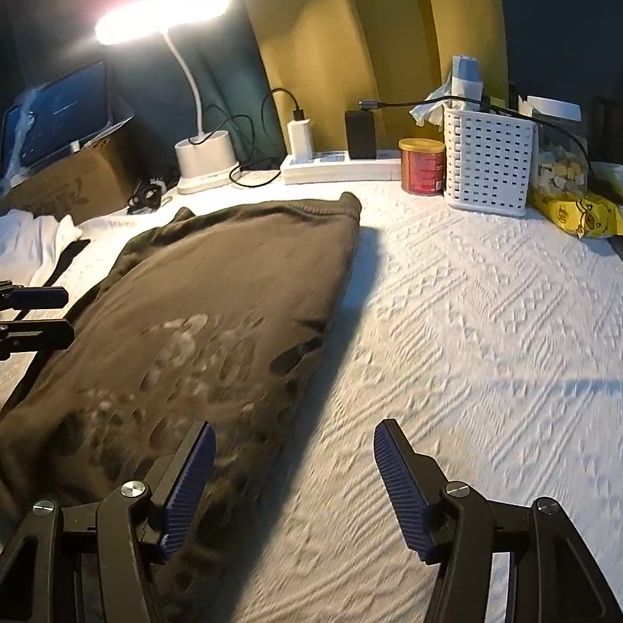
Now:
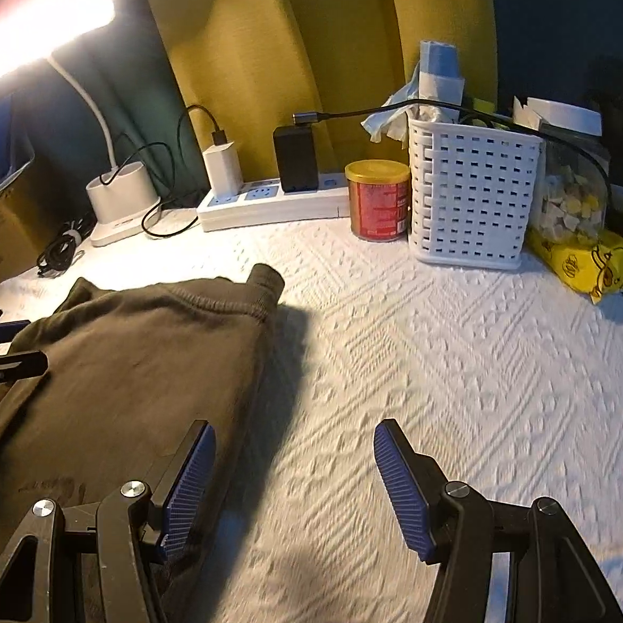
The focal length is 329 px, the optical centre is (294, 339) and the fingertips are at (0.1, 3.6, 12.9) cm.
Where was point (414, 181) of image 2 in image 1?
[448, 151]
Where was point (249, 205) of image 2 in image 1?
[323, 166]
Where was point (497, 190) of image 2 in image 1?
[505, 157]
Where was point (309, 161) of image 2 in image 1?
[370, 137]
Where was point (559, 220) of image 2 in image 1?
[551, 180]
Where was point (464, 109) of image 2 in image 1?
[483, 103]
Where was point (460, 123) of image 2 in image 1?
[478, 111]
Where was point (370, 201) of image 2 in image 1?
[417, 165]
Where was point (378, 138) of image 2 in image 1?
[422, 123]
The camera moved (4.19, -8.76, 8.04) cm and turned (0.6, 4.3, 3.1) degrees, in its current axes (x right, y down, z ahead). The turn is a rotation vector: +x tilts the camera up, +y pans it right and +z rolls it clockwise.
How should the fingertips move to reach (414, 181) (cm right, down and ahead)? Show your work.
Same point in image 1: (448, 151)
Lens distortion: too large to triangulate
Depth by eye ≈ 20.8 cm
Right of the camera ≈ 8.7 cm
Down from the camera ≈ -11.4 cm
Offset = (right, down, depth) - fingertips = (8.7, -11.4, 20.8) - (0.1, 3.6, 12.9) = (8.6, -15.0, 7.9) cm
Is that point where the fingertips would close? no
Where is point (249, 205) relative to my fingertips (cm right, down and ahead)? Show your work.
Same point in image 1: (323, 166)
Lens distortion: too large to triangulate
Depth by eye ≈ 30.6 cm
Right of the camera ≈ -4.4 cm
Down from the camera ≈ -13.3 cm
Offset = (right, down, depth) - fingertips = (-4.4, -13.3, 30.6) - (0.1, 3.6, 12.9) = (-4.5, -16.9, 17.7) cm
Is that point where the fingertips would close? no
